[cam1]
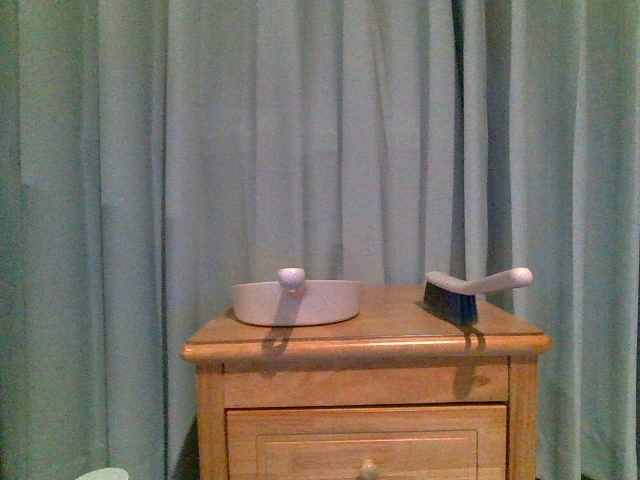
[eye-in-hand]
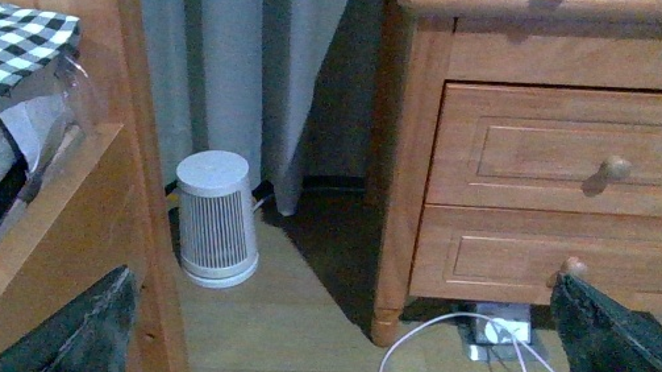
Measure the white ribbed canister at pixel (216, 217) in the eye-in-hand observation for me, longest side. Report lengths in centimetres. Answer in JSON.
{"result_cm": 22.9}
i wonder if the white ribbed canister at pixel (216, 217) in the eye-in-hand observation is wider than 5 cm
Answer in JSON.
{"result": true}
